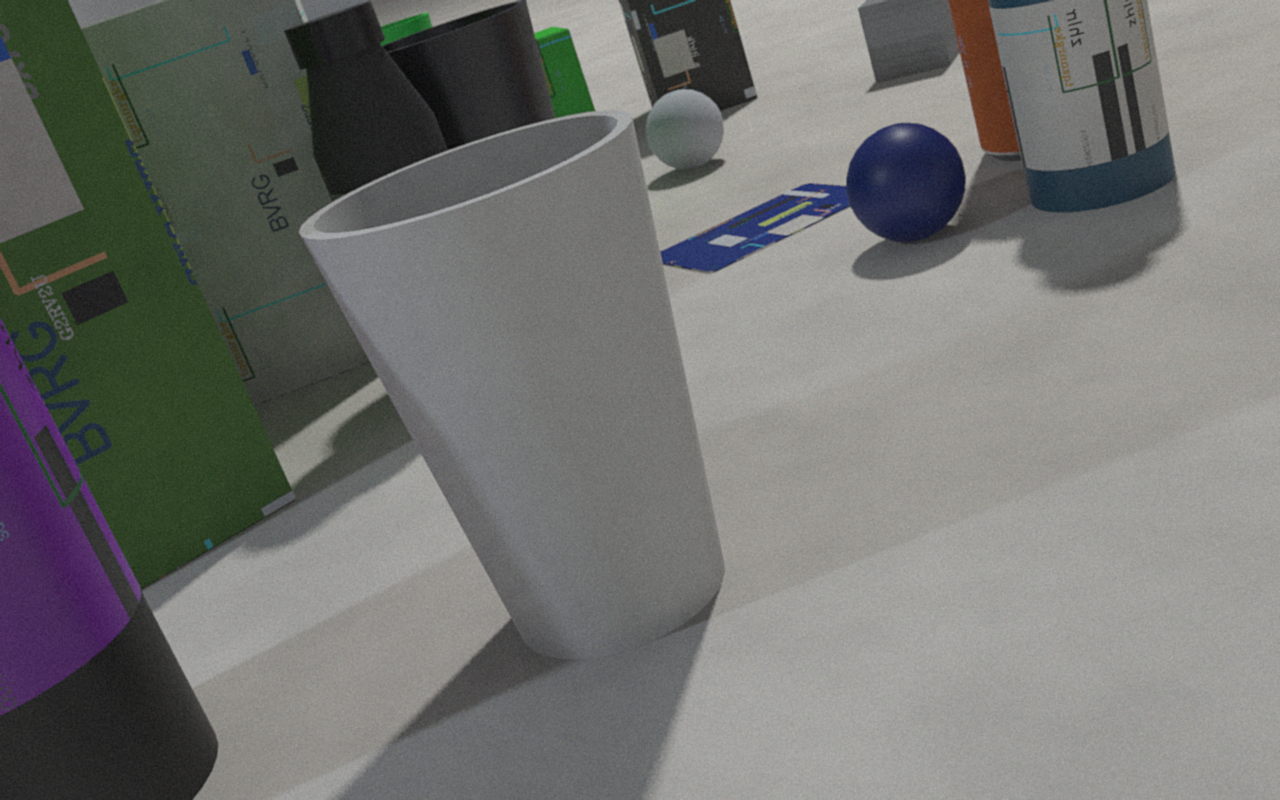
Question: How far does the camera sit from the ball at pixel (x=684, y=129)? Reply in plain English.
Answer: The camera's distance to the ball at pixel (x=684, y=129) comes out to 658 millimetres.

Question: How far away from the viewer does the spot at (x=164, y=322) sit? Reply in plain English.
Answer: The picture puts the spot at (x=164, y=322) at a depth of 390 millimetres.

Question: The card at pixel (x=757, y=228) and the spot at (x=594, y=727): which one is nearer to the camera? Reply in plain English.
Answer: Between the card at pixel (x=757, y=228) and the spot at (x=594, y=727), the lens is nearest to the spot at (x=594, y=727).

